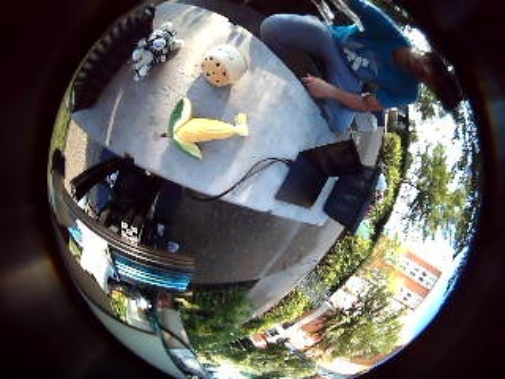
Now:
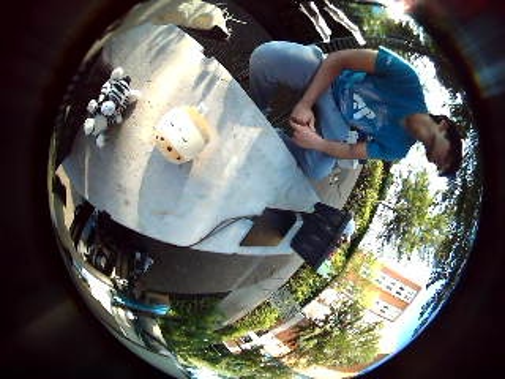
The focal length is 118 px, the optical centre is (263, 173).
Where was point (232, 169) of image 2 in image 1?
[265, 104]
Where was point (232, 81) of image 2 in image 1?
[256, 40]
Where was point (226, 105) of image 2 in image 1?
[254, 53]
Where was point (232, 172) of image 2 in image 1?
[266, 107]
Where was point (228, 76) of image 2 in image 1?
[252, 37]
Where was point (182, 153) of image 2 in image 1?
[228, 68]
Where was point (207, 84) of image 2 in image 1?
[237, 39]
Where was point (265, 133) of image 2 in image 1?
[289, 78]
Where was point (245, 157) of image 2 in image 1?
[275, 95]
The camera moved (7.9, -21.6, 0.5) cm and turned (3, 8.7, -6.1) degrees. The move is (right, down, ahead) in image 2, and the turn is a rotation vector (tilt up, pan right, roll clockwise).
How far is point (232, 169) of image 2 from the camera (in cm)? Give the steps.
Same point in image 1: (265, 104)
Lens distortion: too large to triangulate
Depth ≈ 40.0 cm
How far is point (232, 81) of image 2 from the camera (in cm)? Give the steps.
Same point in image 1: (256, 40)
Lens distortion: too large to triangulate
Depth ≈ 30.1 cm
